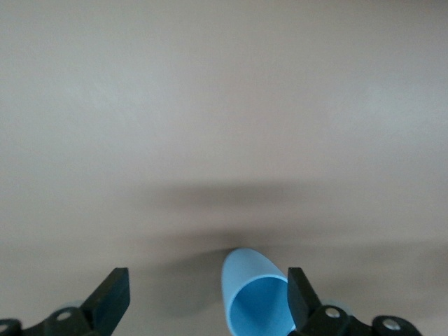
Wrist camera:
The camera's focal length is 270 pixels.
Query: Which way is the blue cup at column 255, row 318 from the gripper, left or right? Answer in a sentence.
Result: For the blue cup at column 255, row 318, it's right.
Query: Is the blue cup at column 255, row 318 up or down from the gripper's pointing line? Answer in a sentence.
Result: It's down in the gripper's frame.
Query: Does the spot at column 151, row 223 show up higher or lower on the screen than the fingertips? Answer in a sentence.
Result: In the photo, the spot at column 151, row 223 appears higher than the fingertips.
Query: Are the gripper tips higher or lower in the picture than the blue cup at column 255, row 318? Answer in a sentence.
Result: The gripper tips are higher in the picture.
